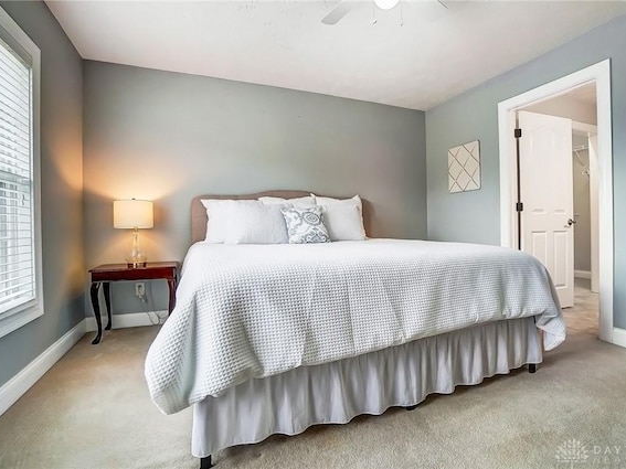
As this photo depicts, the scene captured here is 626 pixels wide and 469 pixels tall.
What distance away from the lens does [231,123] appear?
128 inches

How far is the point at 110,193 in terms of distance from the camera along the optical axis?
2.91 meters

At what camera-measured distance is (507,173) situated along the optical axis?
306 centimetres

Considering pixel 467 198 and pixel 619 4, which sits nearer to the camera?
pixel 619 4

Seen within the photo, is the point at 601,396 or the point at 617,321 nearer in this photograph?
the point at 601,396

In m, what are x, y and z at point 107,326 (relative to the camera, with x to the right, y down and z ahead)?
(-1.79, 0.80, 2.82)

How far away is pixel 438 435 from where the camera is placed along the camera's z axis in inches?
50.8

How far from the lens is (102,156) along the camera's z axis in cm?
288

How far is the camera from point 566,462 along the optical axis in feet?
3.68

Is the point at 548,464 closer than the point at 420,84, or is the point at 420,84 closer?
the point at 548,464

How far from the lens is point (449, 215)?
3779mm

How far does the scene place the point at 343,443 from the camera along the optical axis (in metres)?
1.26

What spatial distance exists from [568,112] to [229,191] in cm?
402

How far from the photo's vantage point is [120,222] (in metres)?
2.66

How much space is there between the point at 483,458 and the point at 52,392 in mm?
2123

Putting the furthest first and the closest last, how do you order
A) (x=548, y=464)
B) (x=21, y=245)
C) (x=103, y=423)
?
(x=21, y=245)
(x=103, y=423)
(x=548, y=464)

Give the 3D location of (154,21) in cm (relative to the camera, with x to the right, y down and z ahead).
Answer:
(-113, -152, 229)

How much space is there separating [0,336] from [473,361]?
2344 millimetres

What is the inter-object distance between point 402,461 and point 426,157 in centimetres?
369

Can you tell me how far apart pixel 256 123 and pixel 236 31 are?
39.3 inches

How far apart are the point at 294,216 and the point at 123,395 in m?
1.66

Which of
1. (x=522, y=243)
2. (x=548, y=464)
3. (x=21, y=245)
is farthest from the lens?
(x=522, y=243)

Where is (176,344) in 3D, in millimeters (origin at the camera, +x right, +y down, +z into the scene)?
(-452, 367, 1064)
